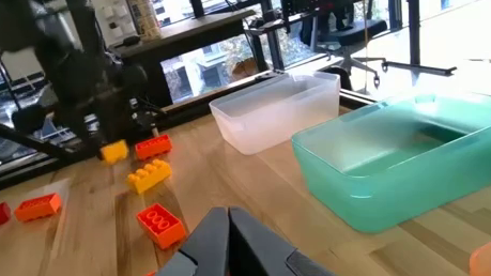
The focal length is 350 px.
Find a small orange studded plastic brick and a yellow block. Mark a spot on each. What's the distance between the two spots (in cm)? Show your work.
Small orange studded plastic brick: at (41, 208), depth ≈ 53.6 cm
Yellow block: at (157, 170), depth ≈ 53.7 cm
Offset in the image plane ≈ 19.1 cm
Depth offset = 53.7 - 53.6 = 0.1 cm
Straight-line distance = √(offset in the image plane² + depth offset²) = √(19.1² + 0.1²) = 19.1 cm
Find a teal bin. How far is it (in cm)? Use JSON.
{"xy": [444, 159], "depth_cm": 29.3}
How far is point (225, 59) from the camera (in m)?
3.385
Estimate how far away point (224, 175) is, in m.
0.498
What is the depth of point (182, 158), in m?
0.591
